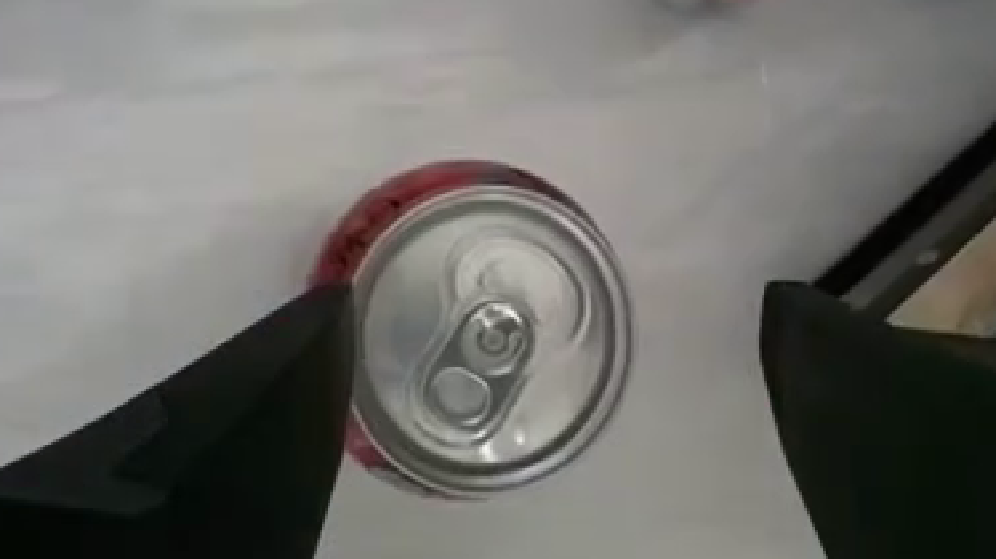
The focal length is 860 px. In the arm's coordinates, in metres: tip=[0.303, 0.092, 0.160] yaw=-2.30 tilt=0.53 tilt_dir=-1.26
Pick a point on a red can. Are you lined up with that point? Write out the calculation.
Red can: pixel (480, 347)
Going straight down, the gripper lands at: (467, 300)
Error right in the image ≈ 0.002 m
Error up in the image ≈ -0.009 m
Image right, in the arm's axes = (cos(yaw), sin(yaw)) = (cos(-2.30), sin(-2.30)) = (-0.666, -0.746)
Image up, in the arm's axes = (-sin(yaw), cos(yaw)) = (0.746, -0.666)
Move = error right × image right + error up × image up = 0.002 × (-0.666, -0.746) + (-0.009) × (0.746, -0.666) = (-0.008, 0.005) m
Target = tip + move = (0.303, 0.092) + (-0.008, 0.005) = (0.295, 0.097) m
Distance to move = √((-0.008)² + 0.005²) = 0.009 m
Lined up (within 0.02 m)? 0.009 < 0.02, so yes
